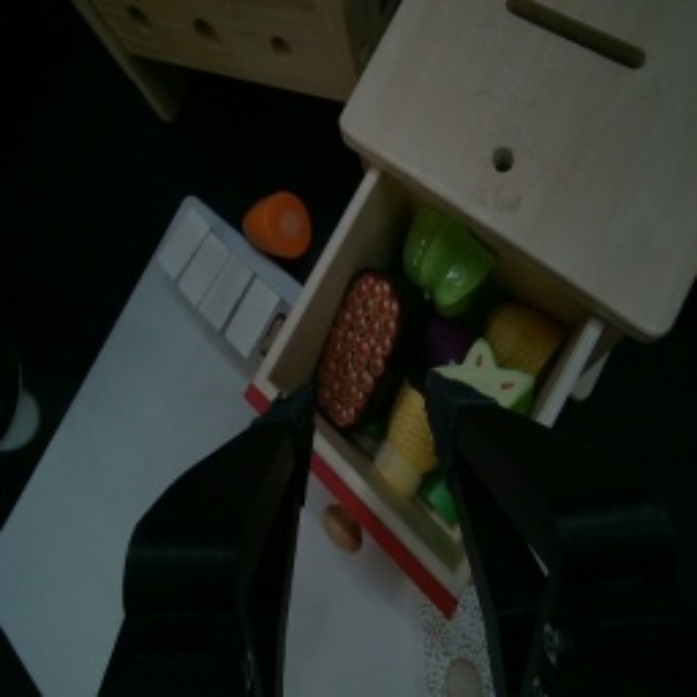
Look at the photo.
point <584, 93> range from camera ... 166 mm.
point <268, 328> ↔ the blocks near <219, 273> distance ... 50 mm.
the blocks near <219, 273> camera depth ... 308 mm.
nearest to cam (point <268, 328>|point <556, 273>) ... Point <556, 273>.
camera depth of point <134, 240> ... 354 mm.
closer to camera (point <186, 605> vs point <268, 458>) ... Point <186, 605>.
